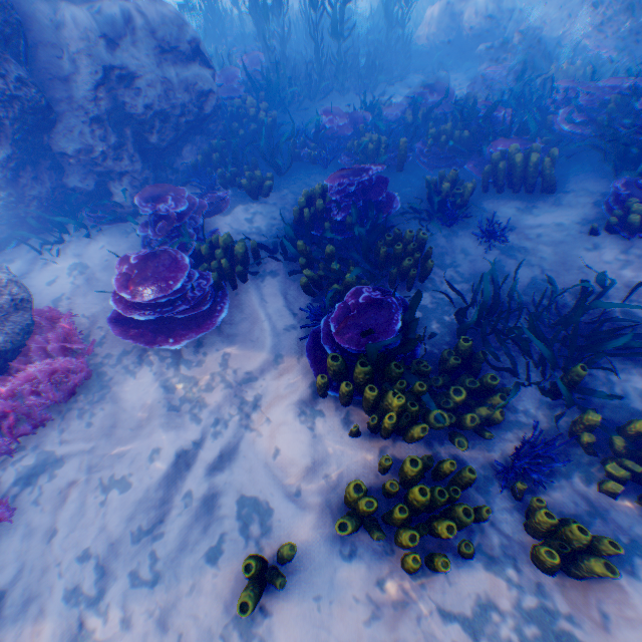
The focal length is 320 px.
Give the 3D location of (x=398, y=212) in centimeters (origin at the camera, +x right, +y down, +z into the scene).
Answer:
(153, -214, 632)

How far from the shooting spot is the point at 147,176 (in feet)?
21.6

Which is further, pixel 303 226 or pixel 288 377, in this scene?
pixel 303 226

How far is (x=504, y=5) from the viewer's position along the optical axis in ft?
38.7

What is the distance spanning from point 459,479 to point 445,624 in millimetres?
1127

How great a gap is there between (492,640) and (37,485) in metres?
4.68

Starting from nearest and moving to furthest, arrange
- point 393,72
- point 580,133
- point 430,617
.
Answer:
1. point 430,617
2. point 580,133
3. point 393,72

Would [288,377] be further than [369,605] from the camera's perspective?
Yes

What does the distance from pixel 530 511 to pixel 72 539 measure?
4.48 meters

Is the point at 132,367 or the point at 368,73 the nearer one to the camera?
the point at 132,367

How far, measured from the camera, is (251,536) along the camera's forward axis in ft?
10.3

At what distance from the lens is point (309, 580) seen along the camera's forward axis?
9.61 ft

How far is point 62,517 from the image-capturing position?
333 centimetres

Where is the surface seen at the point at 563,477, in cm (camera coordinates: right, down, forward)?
(251, 163, 333)

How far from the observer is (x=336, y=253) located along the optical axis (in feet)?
17.5

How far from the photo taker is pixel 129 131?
6.12 metres

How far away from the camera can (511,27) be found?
13234 millimetres

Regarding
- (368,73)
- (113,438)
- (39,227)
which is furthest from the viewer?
(368,73)

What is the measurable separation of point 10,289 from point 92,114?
3504mm

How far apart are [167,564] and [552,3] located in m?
19.6

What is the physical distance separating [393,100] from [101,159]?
9233 mm

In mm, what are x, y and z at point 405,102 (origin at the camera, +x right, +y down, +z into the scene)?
(2628, -6765, 9953)

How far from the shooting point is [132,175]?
6387 millimetres
